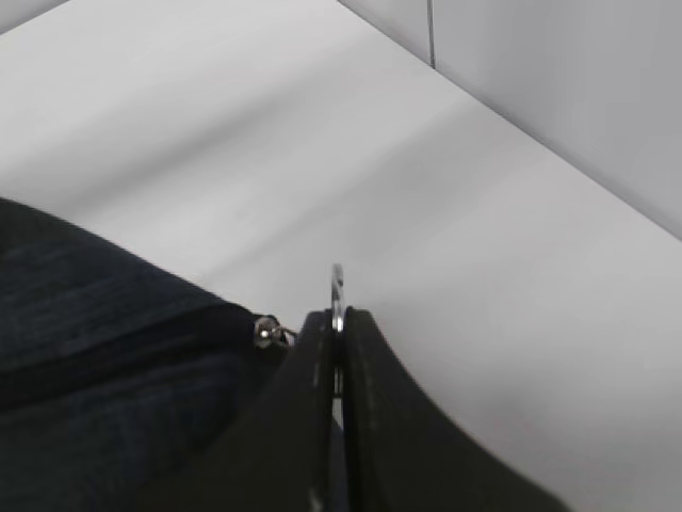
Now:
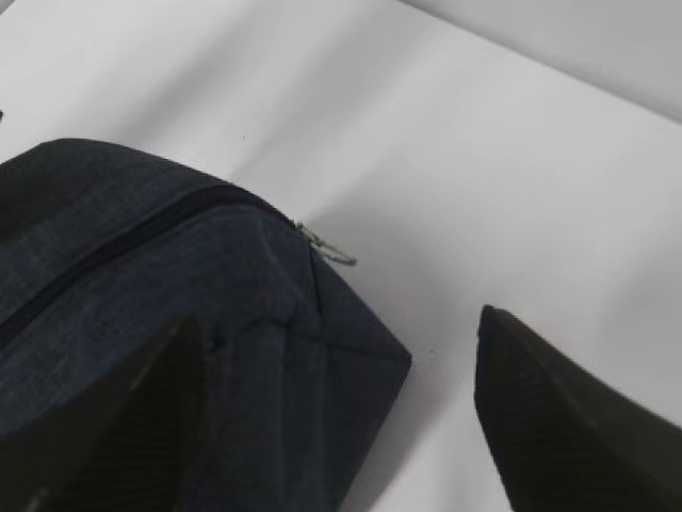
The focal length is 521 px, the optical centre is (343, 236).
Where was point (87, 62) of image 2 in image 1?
[117, 71]
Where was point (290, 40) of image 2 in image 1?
[329, 102]
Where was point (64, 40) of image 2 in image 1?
[102, 44]
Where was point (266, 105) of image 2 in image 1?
[286, 158]
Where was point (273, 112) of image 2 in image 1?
[290, 167]
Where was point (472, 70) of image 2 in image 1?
[512, 180]
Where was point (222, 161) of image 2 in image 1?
[221, 202]
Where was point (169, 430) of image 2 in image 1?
on the gripper
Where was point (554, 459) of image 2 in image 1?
on the gripper
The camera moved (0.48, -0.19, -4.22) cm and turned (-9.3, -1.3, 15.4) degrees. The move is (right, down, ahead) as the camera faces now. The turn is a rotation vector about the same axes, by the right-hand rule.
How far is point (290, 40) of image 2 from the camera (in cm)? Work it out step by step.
Match in image 1: (329, 102)
Lens distortion: small
With the camera's turn undone = (329, 102) rotated by (9.3, 1.3, -15.4) degrees = (291, 16)
Parallax in y = 16 - 40 = -24 px
Pixels from centre = 16 - 236 = -220 px
Depth = (focal length * move down - pixels from centre * move ahead) / parallax = (521 * (-0.19) - (-220) * (-4.22)) / (-24) = (-98.99 - 928.4) / (-24) = -1027.39 / (-24) = 42.8 cm
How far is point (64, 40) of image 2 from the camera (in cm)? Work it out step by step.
Match in image 1: (102, 44)
Lens distortion: small
With the camera's turn undone = (102, 44) rotated by (9.3, 1.3, -15.4) degrees = (45, 21)
Parallax in x = 45 - 64 = -19 px
Pixels from centre = 45 - 343 = -298 px
Depth = (focal length * move right - pixels from centre * move ahead) / parallax = (521 * 0.48 - (-298) * (-4.22)) / (-19) = (250.08 - 1257.56) / (-19) = -1007.48 / (-19) = 53.0 cm
